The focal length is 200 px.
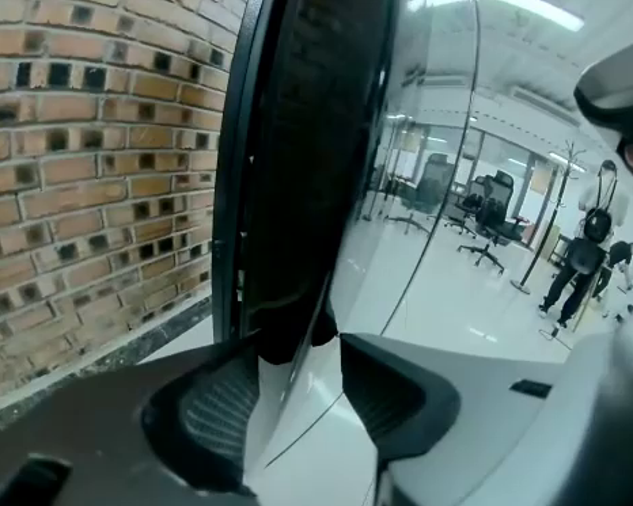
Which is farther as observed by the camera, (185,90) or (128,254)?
(128,254)

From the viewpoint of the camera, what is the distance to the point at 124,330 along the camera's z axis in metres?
0.454

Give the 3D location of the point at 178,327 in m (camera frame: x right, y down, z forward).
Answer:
(-0.499, 0.290, 0.649)

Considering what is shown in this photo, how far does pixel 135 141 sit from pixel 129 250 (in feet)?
0.894

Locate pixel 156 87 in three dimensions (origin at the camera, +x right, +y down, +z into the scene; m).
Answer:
(-0.351, -0.363, 0.287)

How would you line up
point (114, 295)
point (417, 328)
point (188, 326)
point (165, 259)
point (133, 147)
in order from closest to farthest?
point (133, 147) → point (114, 295) → point (165, 259) → point (188, 326) → point (417, 328)

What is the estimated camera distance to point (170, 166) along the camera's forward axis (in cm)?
42.1

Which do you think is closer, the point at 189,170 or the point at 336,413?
the point at 189,170

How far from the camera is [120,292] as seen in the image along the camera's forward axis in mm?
413

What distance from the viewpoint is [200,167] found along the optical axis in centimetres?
50.6

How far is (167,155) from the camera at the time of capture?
0.400 metres

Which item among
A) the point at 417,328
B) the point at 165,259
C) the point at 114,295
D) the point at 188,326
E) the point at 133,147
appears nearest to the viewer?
the point at 133,147

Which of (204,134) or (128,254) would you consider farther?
(204,134)

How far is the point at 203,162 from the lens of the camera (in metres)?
0.507

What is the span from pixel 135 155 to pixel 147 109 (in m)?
0.110

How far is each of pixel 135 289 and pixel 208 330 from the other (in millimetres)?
360

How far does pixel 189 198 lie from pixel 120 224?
209mm

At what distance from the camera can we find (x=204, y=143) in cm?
47.9

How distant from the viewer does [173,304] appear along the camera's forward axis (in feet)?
2.008

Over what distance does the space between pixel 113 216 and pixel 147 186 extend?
0.360 ft

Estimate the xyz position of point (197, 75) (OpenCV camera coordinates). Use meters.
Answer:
(-0.296, -0.447, 0.353)

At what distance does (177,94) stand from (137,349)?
762 millimetres

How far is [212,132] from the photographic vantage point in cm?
48.5
